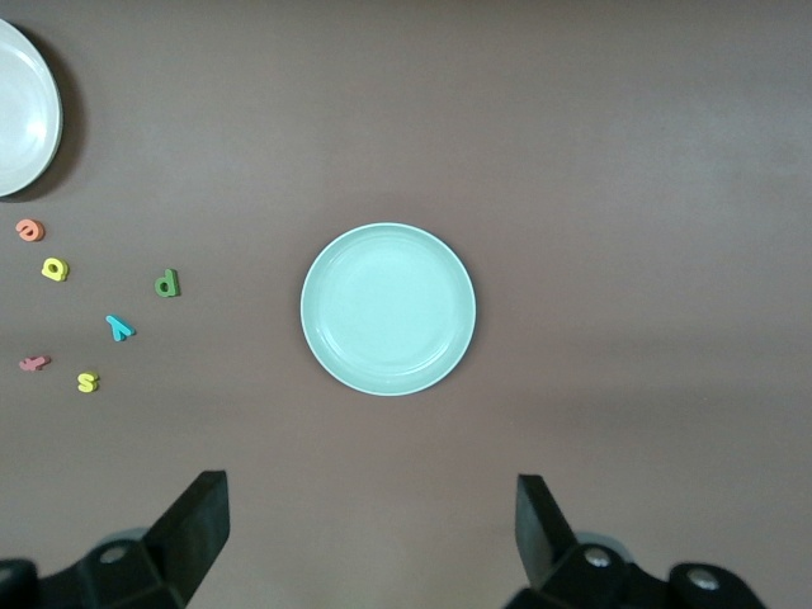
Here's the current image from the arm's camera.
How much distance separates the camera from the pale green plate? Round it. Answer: Around 57 cm.
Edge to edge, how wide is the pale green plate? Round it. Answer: Around 20 cm.
